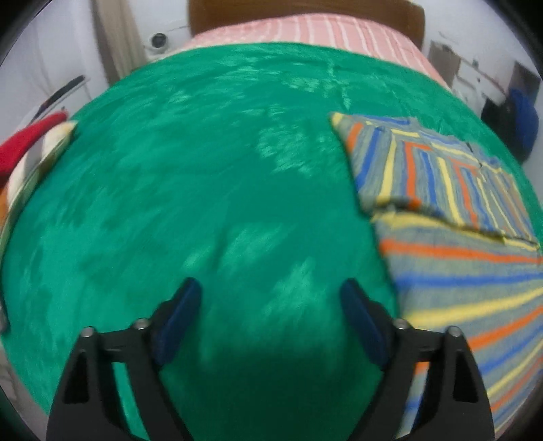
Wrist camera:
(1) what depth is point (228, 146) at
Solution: I'd say 19.5cm.
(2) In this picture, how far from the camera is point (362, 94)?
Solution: Approximately 29.6cm.
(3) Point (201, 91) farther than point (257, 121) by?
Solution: Just about 7.6cm.
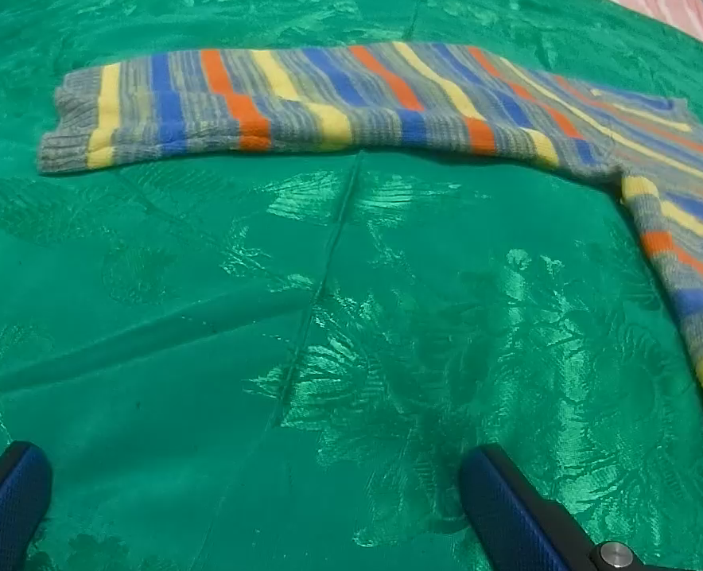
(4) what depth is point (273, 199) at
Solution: I'd say 14.6cm.
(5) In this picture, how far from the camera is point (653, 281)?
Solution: Approximately 14.7cm.
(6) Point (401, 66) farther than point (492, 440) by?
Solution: Just about 14.2cm.
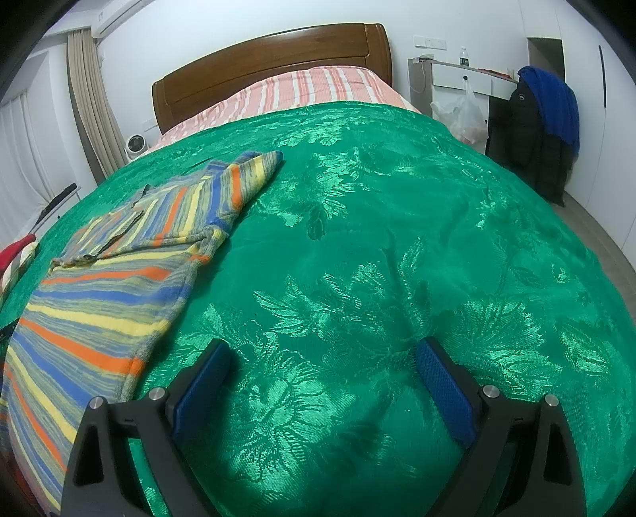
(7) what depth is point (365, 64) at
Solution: I'd say 118.0cm.
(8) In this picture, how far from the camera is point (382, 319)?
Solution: Approximately 10.7cm.
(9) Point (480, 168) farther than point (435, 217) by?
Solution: Just about 5.3cm.
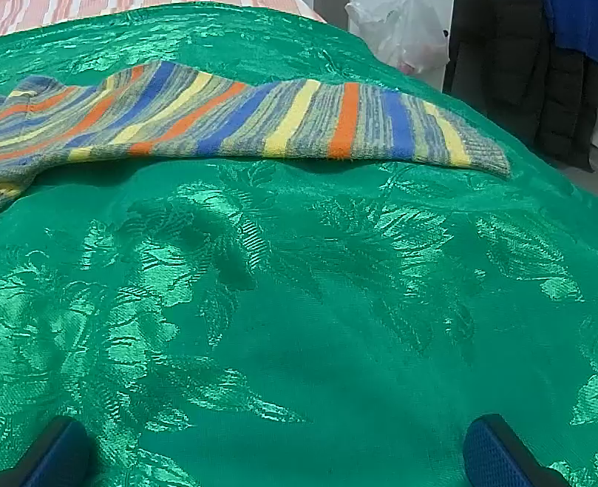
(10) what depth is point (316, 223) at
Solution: I'd say 16.5cm.
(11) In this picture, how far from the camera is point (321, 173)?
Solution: Approximately 21.3cm.
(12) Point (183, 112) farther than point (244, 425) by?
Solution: Just about 16.8cm.
